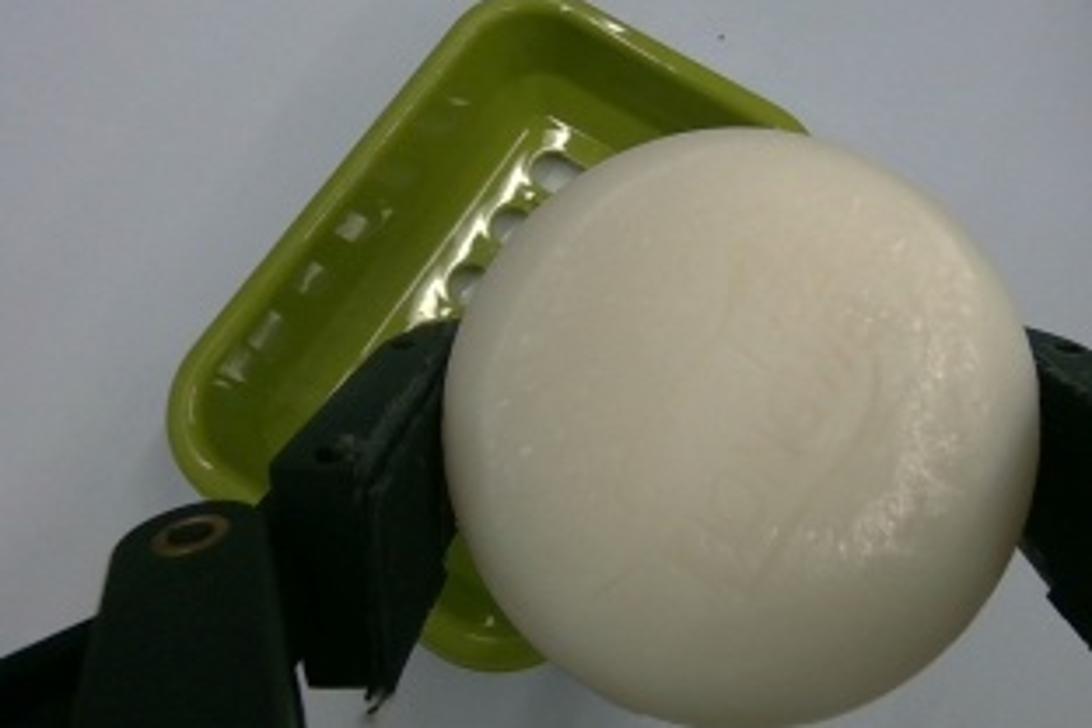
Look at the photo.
With the gripper opened to 0.09 metres, will the round white soap bar at pixel x=743, y=435 fit between the fingers?
A: Yes B: No
A

